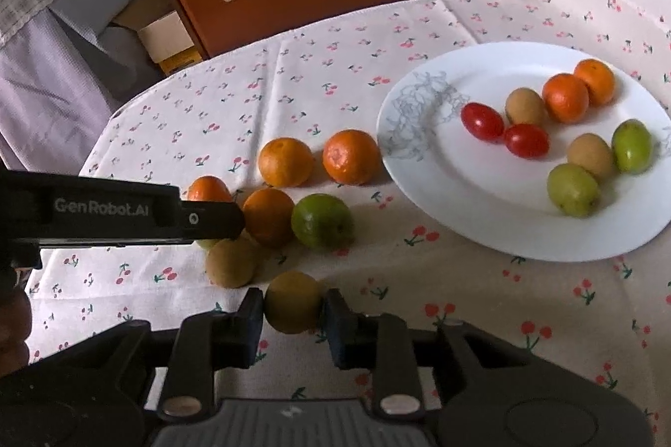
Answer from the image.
From the camera's view, to catch the orange near 351,157 before it topples sideways into the green fruit near 573,188, put the support on its right or left side?
Answer: right
To touch the green fruit near 573,188, would the camera have to travel farther than the orange near 351,157 is from it?
Answer: no
To avoid crossing, the arm entering from the image's right edge should take which object, the orange near 351,157 or the green fruit near 573,188?
Answer: the green fruit
Would rotating the camera to the right push the cherry-print cloth near 94,289 further from the centre of view?
Answer: yes
